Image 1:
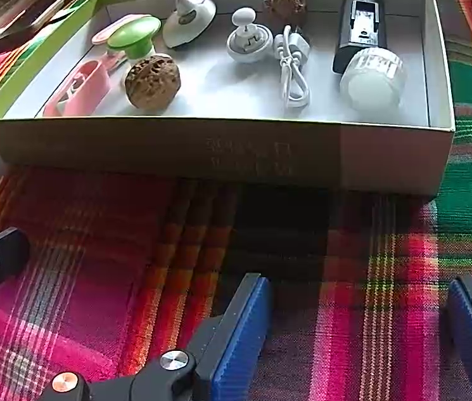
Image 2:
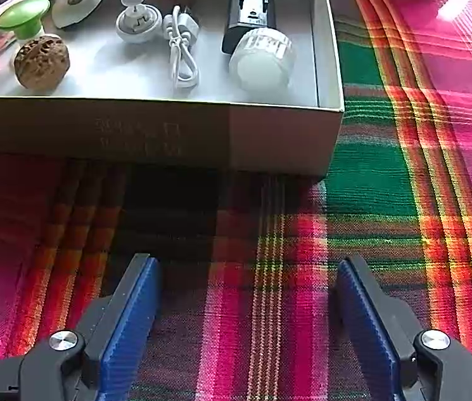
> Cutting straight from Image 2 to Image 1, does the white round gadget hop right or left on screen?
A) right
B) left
A
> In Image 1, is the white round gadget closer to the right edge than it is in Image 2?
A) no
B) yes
B
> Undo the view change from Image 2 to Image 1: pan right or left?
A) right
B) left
A
